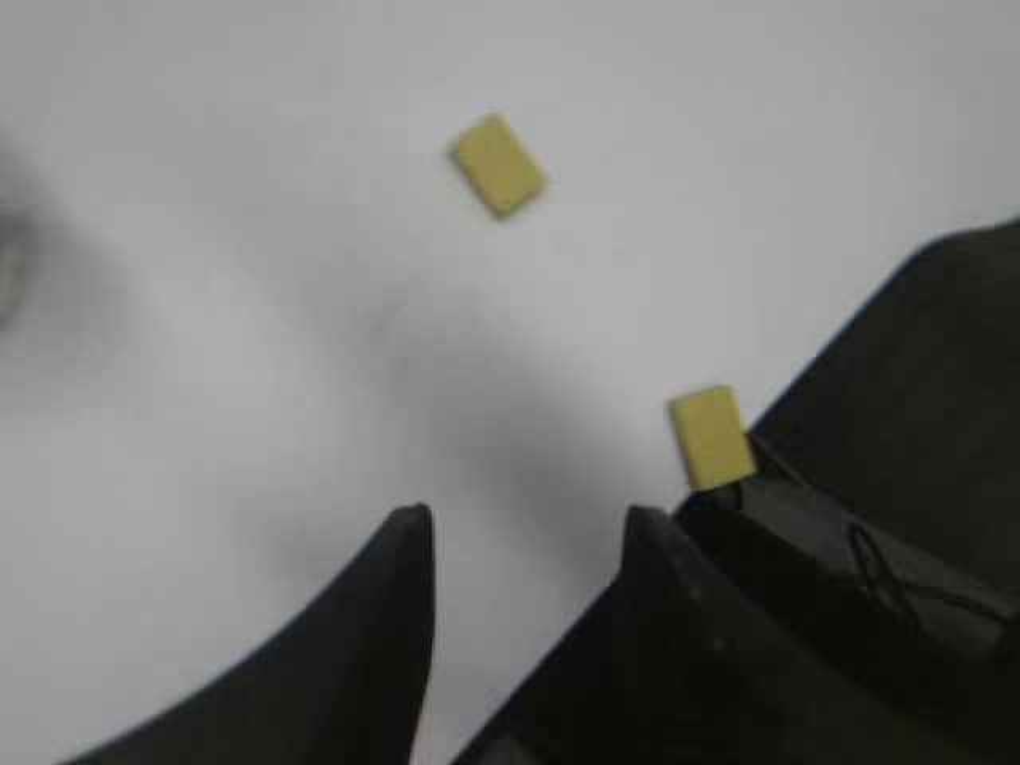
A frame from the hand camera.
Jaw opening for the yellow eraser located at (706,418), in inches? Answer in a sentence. Measured across, the yellow eraser located at (706,418) comes to 0.9 inches.
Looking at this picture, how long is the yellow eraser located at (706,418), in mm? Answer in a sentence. From one end to the other, the yellow eraser located at (706,418) is roughly 32 millimetres.
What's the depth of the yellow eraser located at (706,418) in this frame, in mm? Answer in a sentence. The range from the camera to the yellow eraser located at (706,418) is 272 millimetres.
